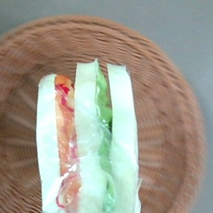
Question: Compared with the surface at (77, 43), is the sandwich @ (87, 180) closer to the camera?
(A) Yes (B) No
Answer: (A)

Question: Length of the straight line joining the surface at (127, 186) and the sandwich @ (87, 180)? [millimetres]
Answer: 18 millimeters

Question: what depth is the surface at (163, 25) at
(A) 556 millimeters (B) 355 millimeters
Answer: (B)

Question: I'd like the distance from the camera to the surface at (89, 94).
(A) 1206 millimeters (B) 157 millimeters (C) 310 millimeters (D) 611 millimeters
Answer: (B)

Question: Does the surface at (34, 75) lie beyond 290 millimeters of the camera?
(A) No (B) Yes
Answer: (B)

